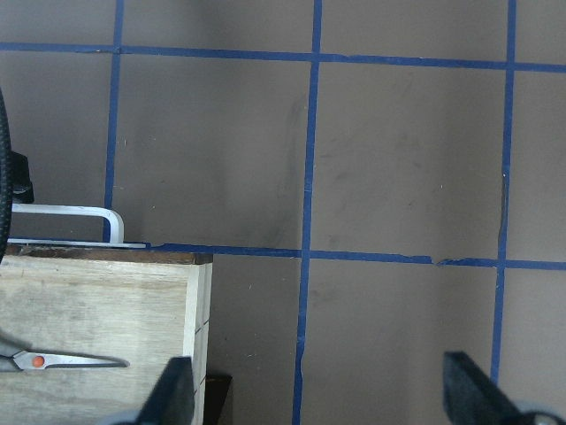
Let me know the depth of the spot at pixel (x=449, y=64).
49.9 cm
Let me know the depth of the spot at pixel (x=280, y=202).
50.2 cm
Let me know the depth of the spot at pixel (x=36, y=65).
50.1 cm
